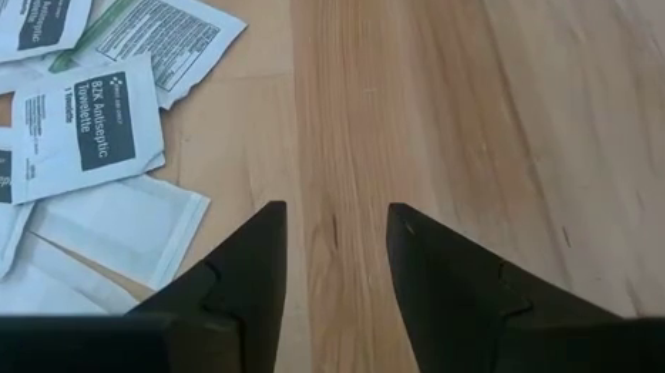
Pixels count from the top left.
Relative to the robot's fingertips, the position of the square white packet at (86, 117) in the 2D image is higher.
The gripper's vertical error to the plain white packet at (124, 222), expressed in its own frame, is 1.0 inches down.
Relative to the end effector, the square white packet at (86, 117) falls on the left.
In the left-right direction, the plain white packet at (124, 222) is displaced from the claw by 2.8 inches to the left.
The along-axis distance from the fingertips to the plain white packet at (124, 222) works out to 1.6 inches.
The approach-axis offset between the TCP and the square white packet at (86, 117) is 2.8 inches.
